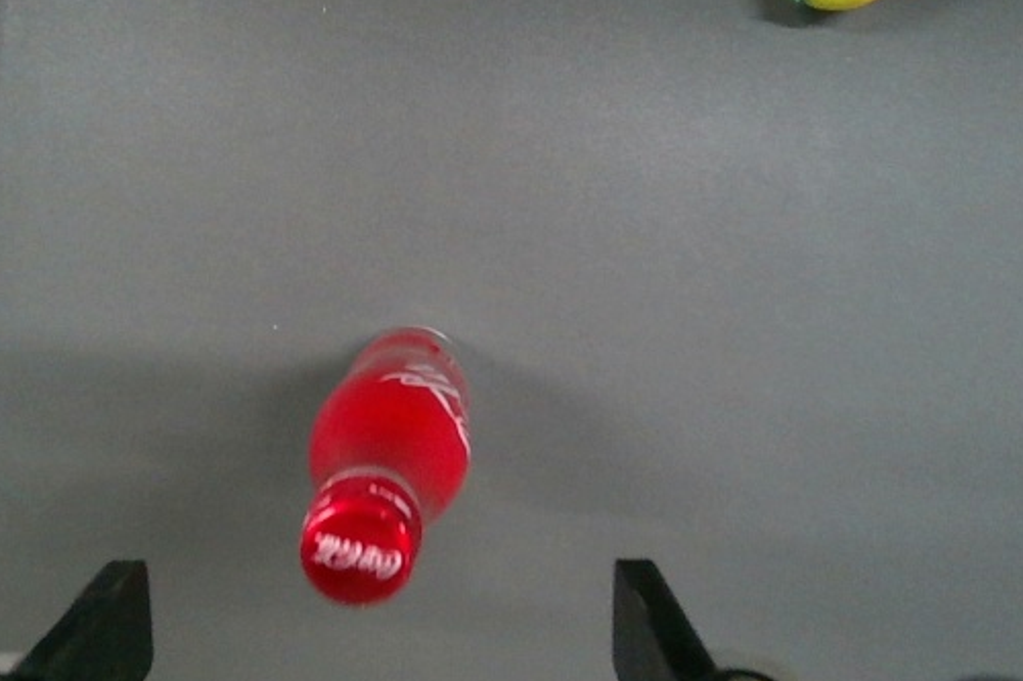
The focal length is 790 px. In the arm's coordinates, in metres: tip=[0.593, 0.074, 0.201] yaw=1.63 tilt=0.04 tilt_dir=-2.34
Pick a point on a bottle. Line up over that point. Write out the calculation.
Bottle: pixel (387, 444)
Where the gripper would land: (381, 535)
Error right in the picture ≈ -0.001 m
Error up in the picture ≈ 0.009 m
Picture right, in the arm's axes = (cos(yaw), sin(yaw)) = (cos(1.63), sin(1.63)) = (-0.059, 0.998)
Picture up, in the arm's axes = (-sin(yaw), cos(yaw)) = (-0.998, -0.059)
Move = error right × picture right + error up × picture up = -0.001 × (-0.059, 0.998) + 0.009 × (-0.998, -0.059) = (-0.009, -0.002) m
New position = tip + move = (0.593, 0.074) + (-0.009, -0.002) = (0.584, 0.072) m
Distance to move = √((-0.009)² + (-0.002)²) = 0.009 m
Lined up before the move (within 0.02 m)? 0.009 < 0.02, so yes
